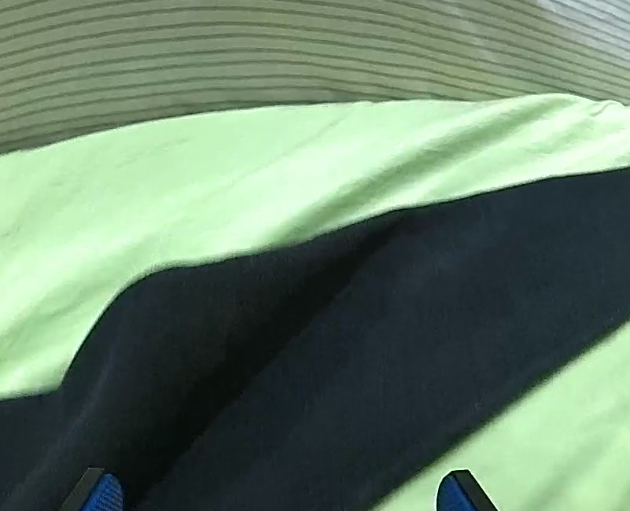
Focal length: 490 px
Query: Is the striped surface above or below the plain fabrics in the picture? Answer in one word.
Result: Above
Query: Which one's nearer, point (387,119) or the spot at (290,369)?
Result: the spot at (290,369)
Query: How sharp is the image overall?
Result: Slightly soft and grainy
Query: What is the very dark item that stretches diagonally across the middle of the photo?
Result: It is a piece of black or very dark navy fabric.
